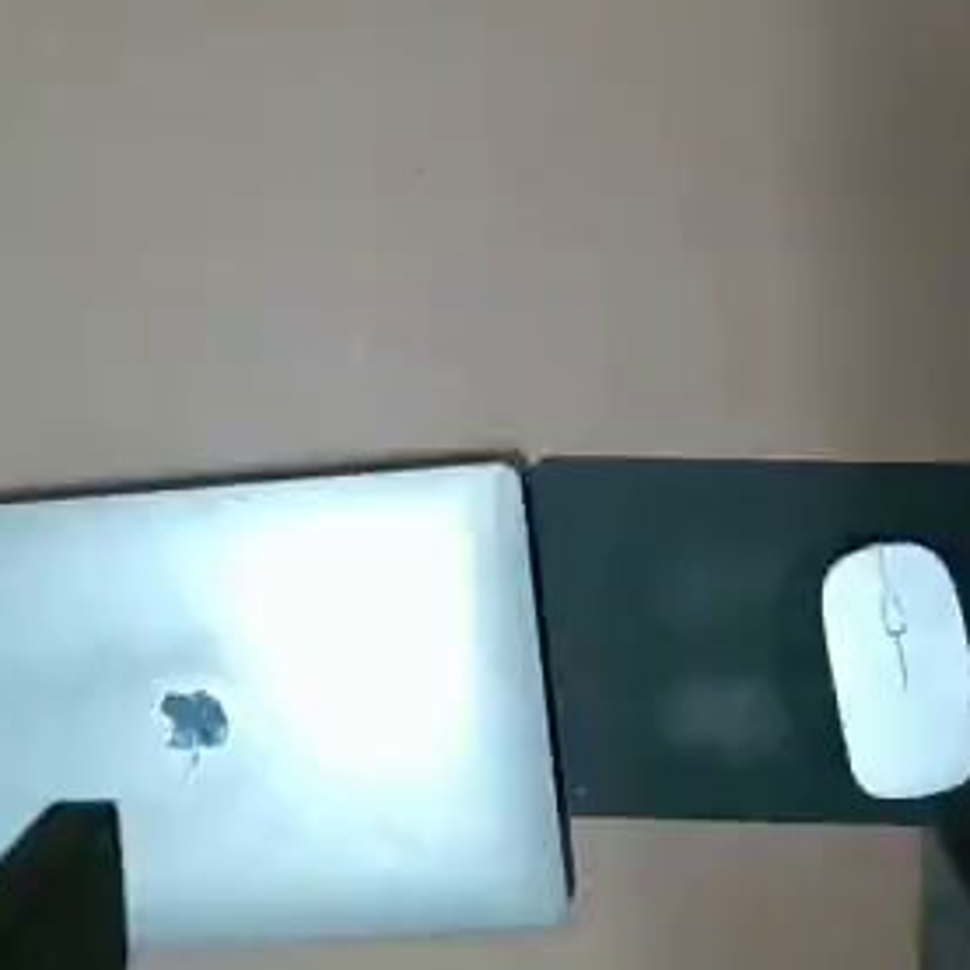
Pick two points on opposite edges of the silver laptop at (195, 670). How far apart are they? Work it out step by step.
Actual span ≈ 20.8 cm
Endpoints: (181, 492), (217, 938)
Span in pixels = sqrt((217 - 181)^2 + (938 - 492)^2) = 447 px
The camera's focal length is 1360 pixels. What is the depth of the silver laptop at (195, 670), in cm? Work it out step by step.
Depth = focal length * actual span / span in pixels = 1360 * 20.8 / 447 = 63.3 cm
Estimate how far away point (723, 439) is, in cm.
57.6
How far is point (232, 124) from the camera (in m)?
0.563
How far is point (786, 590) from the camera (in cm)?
58.2
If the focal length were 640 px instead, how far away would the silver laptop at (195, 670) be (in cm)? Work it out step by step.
Depth = focal length * actual span / span in pixels = 640 * 20.8 / 447 = 29.8 cm
